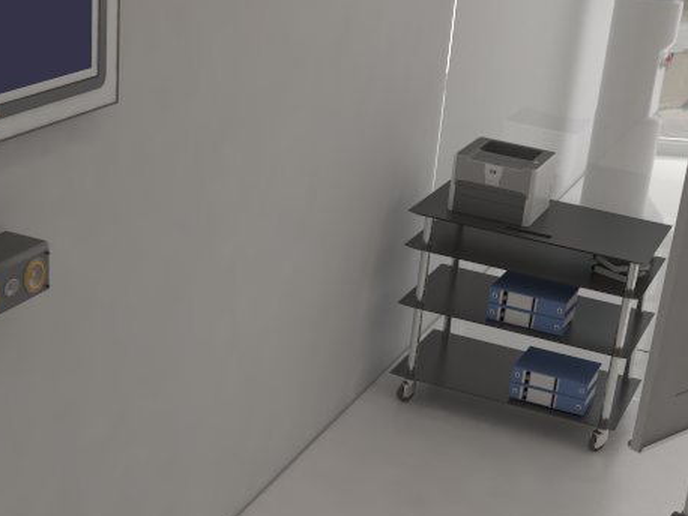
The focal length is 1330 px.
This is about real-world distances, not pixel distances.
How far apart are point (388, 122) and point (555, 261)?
34.6 inches

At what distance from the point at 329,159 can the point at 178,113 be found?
1168mm

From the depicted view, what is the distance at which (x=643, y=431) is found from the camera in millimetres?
3162

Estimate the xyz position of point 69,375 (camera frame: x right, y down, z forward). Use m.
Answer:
(-0.70, 0.30, 3.46)

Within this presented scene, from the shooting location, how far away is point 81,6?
3.08 meters

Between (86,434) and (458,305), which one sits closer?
(86,434)

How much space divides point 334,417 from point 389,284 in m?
0.67

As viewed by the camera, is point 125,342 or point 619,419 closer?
point 125,342

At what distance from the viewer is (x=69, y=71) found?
309cm

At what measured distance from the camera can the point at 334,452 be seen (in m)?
5.19

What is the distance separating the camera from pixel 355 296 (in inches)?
212

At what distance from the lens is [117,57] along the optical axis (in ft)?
10.7

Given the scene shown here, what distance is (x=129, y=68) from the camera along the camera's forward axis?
3428 mm

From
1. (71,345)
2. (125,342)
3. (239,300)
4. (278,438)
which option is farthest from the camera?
(278,438)

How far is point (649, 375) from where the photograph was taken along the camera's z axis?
3.12m

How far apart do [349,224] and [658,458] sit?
1.61 metres

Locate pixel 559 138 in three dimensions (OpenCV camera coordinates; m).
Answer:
(0.92, -0.51, 5.70)

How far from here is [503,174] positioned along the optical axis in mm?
5288

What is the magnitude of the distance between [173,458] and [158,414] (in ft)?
0.73

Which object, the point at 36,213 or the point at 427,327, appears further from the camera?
the point at 427,327

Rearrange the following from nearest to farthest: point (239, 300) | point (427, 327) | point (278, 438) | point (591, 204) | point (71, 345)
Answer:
point (71, 345), point (239, 300), point (278, 438), point (591, 204), point (427, 327)

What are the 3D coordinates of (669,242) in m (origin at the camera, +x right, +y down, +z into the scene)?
(1.39, -0.07, 5.63)

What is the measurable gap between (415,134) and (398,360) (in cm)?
107
